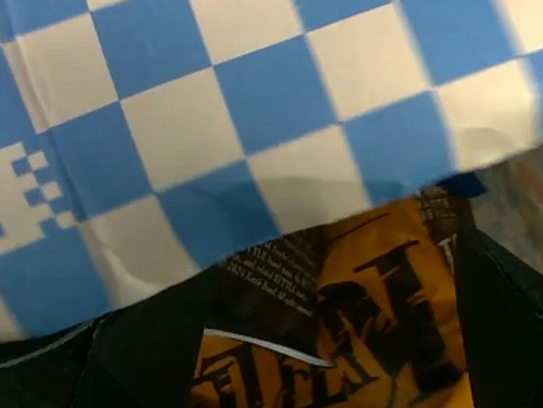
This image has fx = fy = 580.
### Along the viewing direction, how far away is the point at (487, 375)? Round it.
11cm

### Along the viewing direction, how far away is the point at (84, 361)? Round it.
9cm

### Along the viewing direction, how far away is the point at (20, 401)? Round it.
8cm

### Along the viewing direction, how far away is the point at (183, 335)? Round it.
13cm

